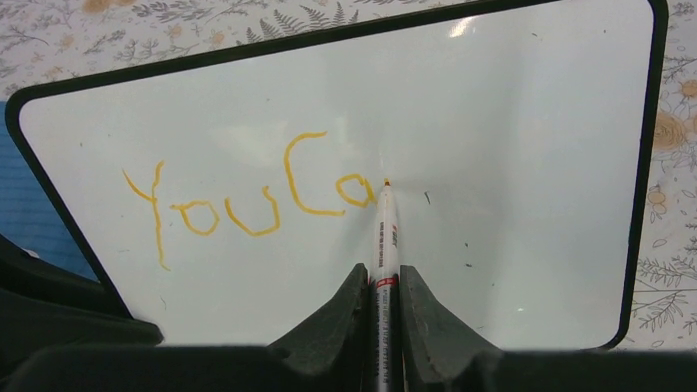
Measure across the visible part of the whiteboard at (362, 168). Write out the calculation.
Physical span ≈ 30.1 cm
Endpoints: (35, 168), (646, 168)
Apparent span = 646 − 35 = 611 px
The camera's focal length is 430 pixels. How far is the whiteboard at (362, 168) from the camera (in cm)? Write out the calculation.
Depth = focal length × physical span ÷ apparent span = 430 × 30.1 ÷ 611 = 21.2 cm
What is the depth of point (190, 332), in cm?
26.4
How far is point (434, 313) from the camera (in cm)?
10.0
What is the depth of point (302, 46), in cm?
18.8
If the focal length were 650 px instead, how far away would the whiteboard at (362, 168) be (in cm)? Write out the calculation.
Depth = focal length × physical span ÷ apparent span = 650 × 30.1 ÷ 611 = 32.0 cm
